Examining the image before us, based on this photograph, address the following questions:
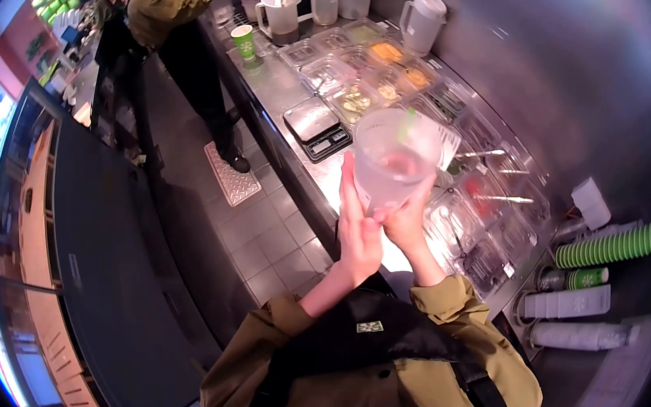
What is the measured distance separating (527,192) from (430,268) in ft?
2.325

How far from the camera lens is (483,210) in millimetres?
682

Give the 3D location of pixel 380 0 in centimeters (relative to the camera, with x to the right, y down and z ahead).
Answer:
(28.0, -105.5, 95.6)

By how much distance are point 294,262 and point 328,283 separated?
1.125 metres

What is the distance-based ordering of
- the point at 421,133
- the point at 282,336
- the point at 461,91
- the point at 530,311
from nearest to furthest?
the point at 421,133 < the point at 282,336 < the point at 530,311 < the point at 461,91

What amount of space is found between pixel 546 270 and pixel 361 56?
1120 millimetres

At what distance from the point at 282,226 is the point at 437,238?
39.98 inches

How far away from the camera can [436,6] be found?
0.627m

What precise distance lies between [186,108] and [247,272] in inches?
57.48

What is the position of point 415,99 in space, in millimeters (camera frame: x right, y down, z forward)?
(327, -377, 814)

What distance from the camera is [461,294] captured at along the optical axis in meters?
0.348

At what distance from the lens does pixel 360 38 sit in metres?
0.956

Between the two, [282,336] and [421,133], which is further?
[282,336]

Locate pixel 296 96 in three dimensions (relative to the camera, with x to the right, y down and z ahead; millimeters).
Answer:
(-110, -391, 853)

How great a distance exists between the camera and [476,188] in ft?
2.347

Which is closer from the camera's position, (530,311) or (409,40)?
(530,311)

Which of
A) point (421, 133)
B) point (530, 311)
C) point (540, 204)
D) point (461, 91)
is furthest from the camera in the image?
point (461, 91)

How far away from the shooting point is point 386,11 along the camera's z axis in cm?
97.3

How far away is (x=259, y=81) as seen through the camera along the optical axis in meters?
0.883

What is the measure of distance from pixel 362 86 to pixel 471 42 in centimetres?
59.4

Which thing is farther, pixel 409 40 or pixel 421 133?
pixel 409 40

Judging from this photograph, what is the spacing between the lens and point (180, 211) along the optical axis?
4.869 feet

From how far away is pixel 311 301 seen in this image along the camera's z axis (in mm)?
345
